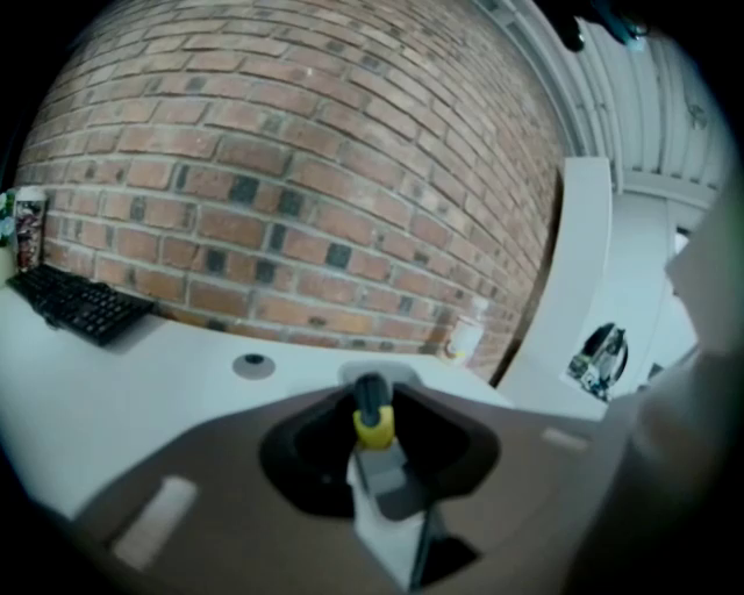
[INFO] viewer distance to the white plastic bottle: 377 millimeters.
